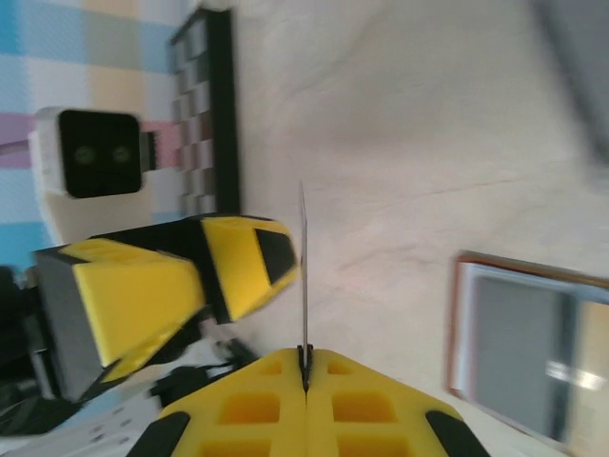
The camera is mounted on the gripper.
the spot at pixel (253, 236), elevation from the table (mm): 153
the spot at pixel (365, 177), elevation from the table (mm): 0
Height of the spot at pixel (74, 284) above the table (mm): 230
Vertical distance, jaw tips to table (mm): 184
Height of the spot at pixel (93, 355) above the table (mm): 227
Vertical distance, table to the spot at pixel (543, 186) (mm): 0
